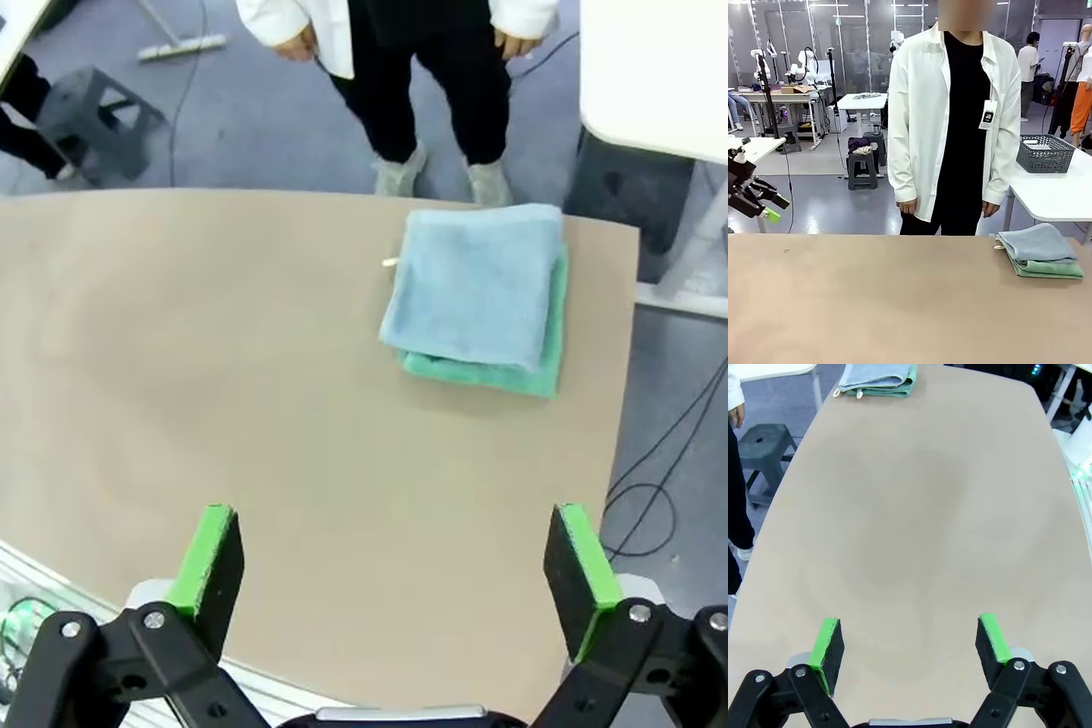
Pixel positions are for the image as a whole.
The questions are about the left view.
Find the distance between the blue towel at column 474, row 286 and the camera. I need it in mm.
583 mm
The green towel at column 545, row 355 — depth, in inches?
21.8 in
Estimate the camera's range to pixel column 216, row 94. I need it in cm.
200.2 cm
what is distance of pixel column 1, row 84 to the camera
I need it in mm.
1120 mm
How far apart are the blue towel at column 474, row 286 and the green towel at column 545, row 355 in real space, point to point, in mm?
106 mm
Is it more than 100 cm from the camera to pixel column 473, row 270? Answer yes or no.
No
